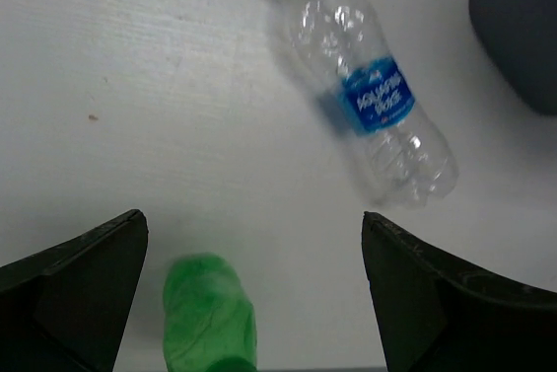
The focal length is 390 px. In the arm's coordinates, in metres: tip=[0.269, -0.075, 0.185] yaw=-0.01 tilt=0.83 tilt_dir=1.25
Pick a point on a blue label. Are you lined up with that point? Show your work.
Blue label: at (378, 99)
Going straight down, the gripper lands at: (192, 175)
Gap right in the image ≈ 0.132 m
Gap up in the image ≈ 0.060 m
Image right, in the arm's axes = (cos(yaw), sin(yaw)) = (cos(-0.01), sin(-0.01)) = (1.000, -0.010)
Image up, in the arm's axes = (-sin(yaw), cos(yaw)) = (0.010, 1.000)
Move = gap right × image right + gap up × image up = 0.132 × (1.000, -0.010) + 0.060 × (0.010, 1.000) = (0.133, 0.059) m
Target = tip + move = (0.269, -0.075) + (0.133, 0.059) = (0.402, -0.016) m
Distance to move = √(0.133² + 0.059²) = 0.145 m
Lined up (within 0.02 m)? 0.145 ≥ 0.02, so no
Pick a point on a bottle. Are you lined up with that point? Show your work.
Bottle: at (209, 342)
Going straight down, the gripper lands at: (192, 175)
Gap right in the image ≈ -0.007 m (measured in the arm's xy plane; from this camera angle, the point appears right of the landing spot)
Gap up in the image ≈ -0.082 m
Image right, in the arm's axes = (cos(yaw), sin(yaw)) = (cos(-0.01), sin(-0.01)) = (1.000, -0.010)
Image up, in the arm's axes = (-sin(yaw), cos(yaw)) = (0.010, 1.000)
Move = gap right × image right + gap up × image up = -0.007 × (1.000, -0.010) + (-0.082) × (0.010, 1.000) = (-0.008, -0.082) m
Target = tip + move = (0.269, -0.075) + (-0.008, -0.082) = (0.261, -0.157) m
Distance to move = √((-0.008)² + (-0.082)²) = 0.082 m
Lined up (within 0.02 m)? 0.082 ≥ 0.02, so no
